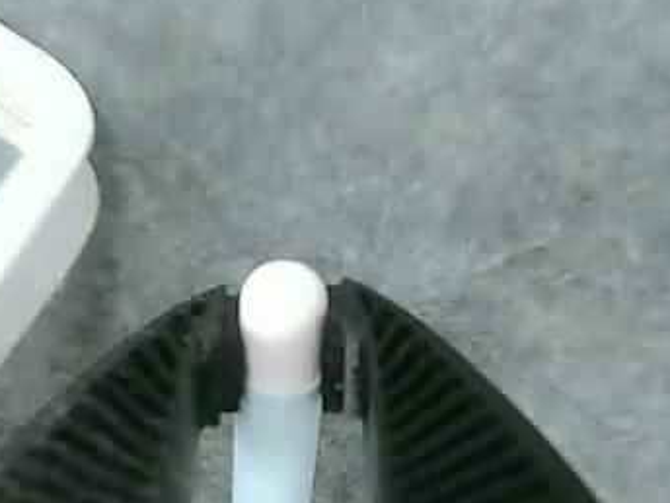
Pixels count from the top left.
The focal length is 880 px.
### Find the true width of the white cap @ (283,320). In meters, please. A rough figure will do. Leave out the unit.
0.01

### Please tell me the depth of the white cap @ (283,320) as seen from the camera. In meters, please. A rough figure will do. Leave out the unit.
0.12

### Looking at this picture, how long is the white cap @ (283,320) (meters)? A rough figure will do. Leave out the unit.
0.02

